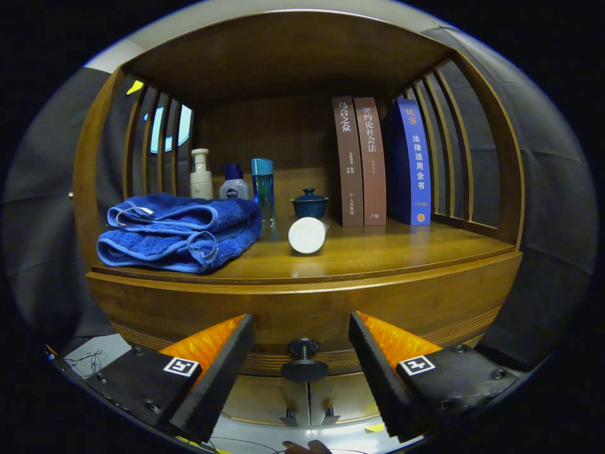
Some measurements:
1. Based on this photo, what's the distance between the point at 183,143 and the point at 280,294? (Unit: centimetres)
49.3 cm
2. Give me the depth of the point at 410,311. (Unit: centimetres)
13.3 cm
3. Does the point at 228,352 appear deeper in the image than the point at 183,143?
nope
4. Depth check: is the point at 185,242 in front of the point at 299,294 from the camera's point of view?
nope
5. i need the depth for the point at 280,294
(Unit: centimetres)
13.0 cm
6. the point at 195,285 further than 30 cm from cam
nope
